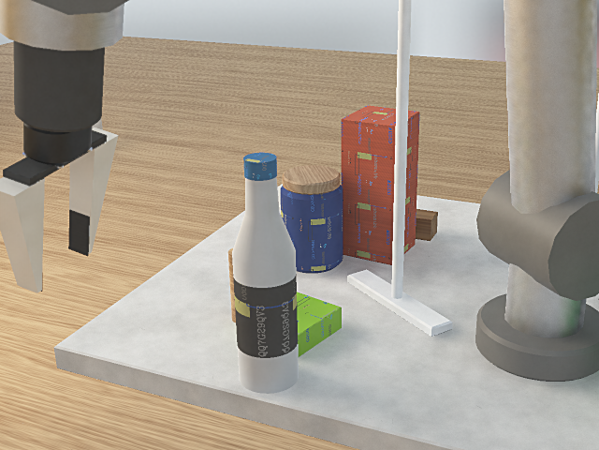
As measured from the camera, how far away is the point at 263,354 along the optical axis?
0.80 meters

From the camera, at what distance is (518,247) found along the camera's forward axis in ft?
2.63

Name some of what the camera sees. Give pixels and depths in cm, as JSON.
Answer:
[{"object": "block", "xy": [426, 224], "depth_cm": 113.8}, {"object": "box", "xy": [375, 182], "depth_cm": 104.6}]

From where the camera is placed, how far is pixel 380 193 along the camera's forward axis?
3.438 ft

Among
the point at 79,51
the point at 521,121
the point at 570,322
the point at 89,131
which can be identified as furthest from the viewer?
the point at 570,322

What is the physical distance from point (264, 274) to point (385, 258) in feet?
1.13

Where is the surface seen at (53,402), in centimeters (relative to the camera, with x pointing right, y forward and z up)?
(-56.5, 191.9, -40.8)

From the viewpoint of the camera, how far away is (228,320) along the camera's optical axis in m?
0.95

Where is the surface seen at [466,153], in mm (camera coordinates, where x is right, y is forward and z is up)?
(716, 3578, 307)

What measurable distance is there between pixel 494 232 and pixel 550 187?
0.08 m

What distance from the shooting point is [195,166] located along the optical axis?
137.34 inches

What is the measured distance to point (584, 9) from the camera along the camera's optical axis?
704 mm

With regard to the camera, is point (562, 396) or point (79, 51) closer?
point (79, 51)

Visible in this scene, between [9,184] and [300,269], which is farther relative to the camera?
[300,269]

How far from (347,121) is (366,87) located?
3.77 meters

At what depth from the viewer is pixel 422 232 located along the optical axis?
45.06 inches

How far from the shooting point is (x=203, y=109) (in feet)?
14.30

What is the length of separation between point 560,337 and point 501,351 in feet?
0.20
